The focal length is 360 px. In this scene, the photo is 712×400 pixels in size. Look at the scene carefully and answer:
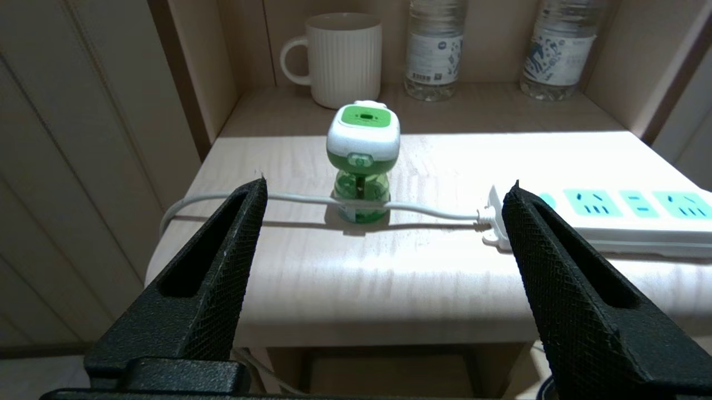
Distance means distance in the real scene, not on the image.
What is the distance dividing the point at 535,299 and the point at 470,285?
162mm

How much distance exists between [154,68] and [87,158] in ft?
0.724

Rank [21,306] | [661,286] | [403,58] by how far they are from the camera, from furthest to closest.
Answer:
[21,306] → [403,58] → [661,286]

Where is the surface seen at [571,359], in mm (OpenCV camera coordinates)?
(49, 35, 83)

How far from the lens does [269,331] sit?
0.263 meters

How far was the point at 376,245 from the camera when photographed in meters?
0.276

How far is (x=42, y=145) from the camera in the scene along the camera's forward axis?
0.582m

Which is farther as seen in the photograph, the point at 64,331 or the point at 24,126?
the point at 64,331

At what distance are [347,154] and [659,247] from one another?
22.9 cm

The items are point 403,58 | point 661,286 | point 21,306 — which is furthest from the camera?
point 21,306

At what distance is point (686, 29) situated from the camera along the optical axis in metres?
0.334

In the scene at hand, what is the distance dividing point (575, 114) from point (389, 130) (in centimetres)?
31.3

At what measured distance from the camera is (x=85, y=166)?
612 millimetres

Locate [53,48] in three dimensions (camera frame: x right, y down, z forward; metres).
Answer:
(-0.414, -0.215, 0.489)

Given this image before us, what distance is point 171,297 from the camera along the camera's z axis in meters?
0.076

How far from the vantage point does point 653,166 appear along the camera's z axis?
343mm

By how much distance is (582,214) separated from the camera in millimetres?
256

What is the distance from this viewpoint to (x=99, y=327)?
0.935 meters

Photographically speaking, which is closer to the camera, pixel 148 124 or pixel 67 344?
pixel 148 124

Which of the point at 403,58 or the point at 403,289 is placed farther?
the point at 403,58

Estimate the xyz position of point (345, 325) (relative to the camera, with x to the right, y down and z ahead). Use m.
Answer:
(-0.008, 0.086, 0.260)

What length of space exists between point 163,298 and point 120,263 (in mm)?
848

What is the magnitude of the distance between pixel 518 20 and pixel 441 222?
1.087 ft
